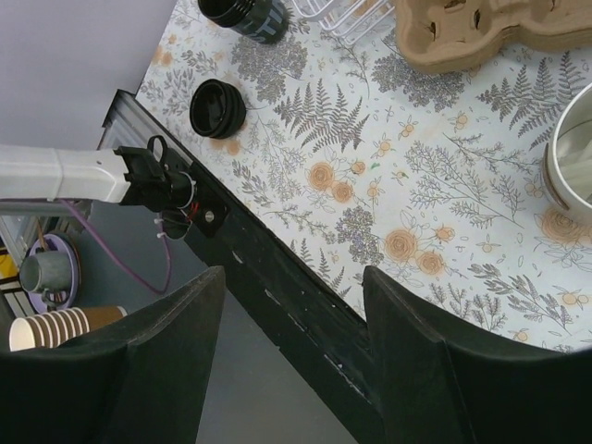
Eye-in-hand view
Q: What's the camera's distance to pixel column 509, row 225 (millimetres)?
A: Roughly 393 mm from the viewpoint.
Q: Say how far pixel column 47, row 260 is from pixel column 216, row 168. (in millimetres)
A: I'd say 483 mm.
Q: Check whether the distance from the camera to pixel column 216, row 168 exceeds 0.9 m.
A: No
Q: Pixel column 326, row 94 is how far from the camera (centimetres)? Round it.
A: Estimated at 51 cm.
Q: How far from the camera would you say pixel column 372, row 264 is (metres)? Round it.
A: Depth: 0.48 m.
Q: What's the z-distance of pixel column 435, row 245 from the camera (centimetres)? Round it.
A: Estimated at 43 cm.
